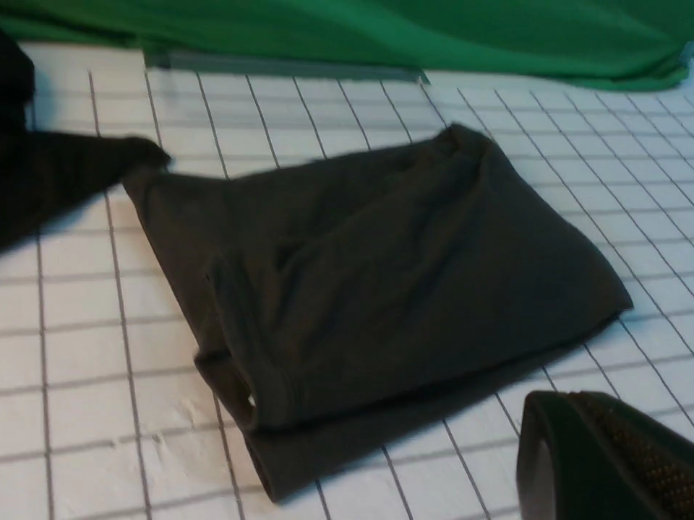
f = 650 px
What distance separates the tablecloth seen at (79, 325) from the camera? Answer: approximately 407 millimetres
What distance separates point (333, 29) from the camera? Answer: approximately 660 millimetres
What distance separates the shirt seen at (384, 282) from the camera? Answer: approximately 427 millimetres
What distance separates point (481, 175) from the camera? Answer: approximately 540 millimetres
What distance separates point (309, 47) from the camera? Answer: approximately 669 millimetres
